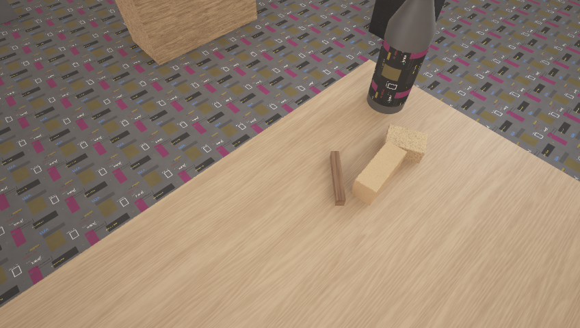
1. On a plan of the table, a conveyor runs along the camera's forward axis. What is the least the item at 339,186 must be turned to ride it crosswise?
roughly 89°
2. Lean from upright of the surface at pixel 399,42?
roughly 0°
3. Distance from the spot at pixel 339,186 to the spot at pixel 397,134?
roughly 11.4cm
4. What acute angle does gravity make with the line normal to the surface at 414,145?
roughly 0°
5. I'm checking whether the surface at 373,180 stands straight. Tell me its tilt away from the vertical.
roughly 90°
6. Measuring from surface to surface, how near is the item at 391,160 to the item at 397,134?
roughly 0.5cm
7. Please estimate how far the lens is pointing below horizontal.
roughly 55°
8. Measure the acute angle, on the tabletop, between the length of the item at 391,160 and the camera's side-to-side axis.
roughly 50°
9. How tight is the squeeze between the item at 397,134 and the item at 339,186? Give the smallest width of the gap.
roughly 6.1cm
